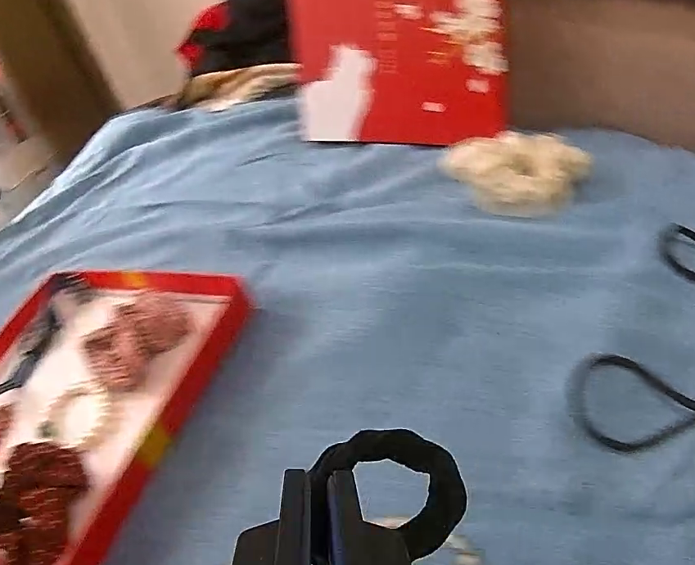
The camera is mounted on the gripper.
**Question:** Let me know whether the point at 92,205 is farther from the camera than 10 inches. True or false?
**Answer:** True

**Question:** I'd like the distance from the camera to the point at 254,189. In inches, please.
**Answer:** 20.9

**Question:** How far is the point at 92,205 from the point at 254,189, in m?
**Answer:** 0.278

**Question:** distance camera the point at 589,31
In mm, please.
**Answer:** 454

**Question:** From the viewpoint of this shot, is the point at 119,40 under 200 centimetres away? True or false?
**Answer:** True

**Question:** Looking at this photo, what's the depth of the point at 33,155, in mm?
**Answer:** 1017

